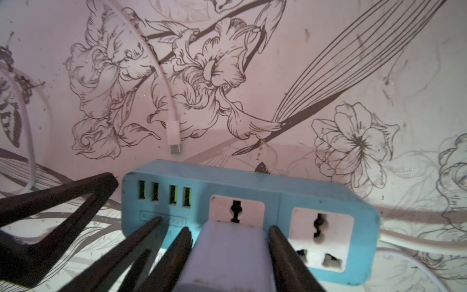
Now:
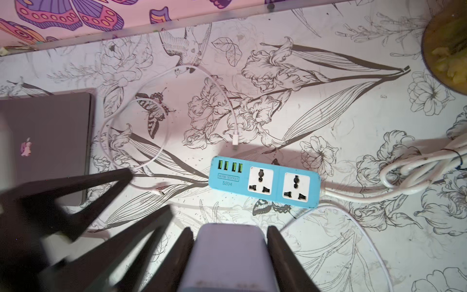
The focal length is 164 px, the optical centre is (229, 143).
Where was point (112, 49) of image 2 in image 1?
out of view
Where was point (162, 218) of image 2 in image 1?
moved
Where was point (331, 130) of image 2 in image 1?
[384, 85]
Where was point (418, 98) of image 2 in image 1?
out of view
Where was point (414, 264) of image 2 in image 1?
out of view
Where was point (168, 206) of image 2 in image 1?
moved
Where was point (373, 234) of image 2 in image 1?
out of view
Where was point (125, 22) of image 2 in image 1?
out of view
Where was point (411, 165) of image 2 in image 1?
out of view
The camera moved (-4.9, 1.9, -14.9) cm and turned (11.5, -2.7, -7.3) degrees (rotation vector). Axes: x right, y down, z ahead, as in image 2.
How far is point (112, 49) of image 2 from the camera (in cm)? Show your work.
Same point in image 1: out of view, so can't triangulate
Depth by eye ≈ 35.1 cm
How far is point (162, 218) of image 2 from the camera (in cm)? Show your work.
Same point in image 1: it moved, so can't triangulate
Depth by eye ≈ 13.4 cm
